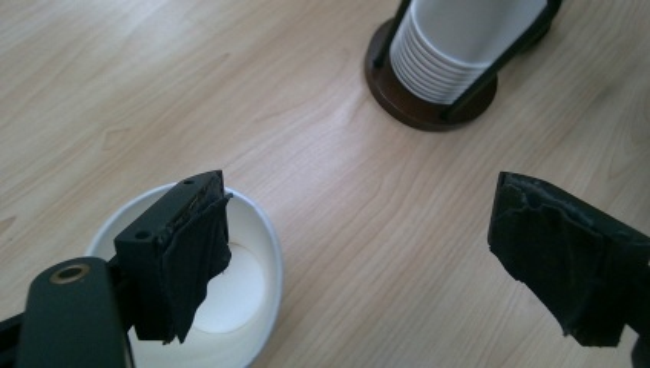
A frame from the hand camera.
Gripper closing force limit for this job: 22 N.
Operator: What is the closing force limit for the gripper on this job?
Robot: The gripper's closing force limit is 22 N.
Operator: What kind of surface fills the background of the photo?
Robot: Light wood-grain tabletop
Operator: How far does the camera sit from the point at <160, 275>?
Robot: ~6.5 centimeters
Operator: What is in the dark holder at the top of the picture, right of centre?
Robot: A stack of white cups
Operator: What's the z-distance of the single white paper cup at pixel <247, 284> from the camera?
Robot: ~20.4 centimeters
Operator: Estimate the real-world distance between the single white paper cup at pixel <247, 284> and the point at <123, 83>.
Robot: ~16.9 centimeters
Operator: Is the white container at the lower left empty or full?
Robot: It looks empty, with its bottom visible.
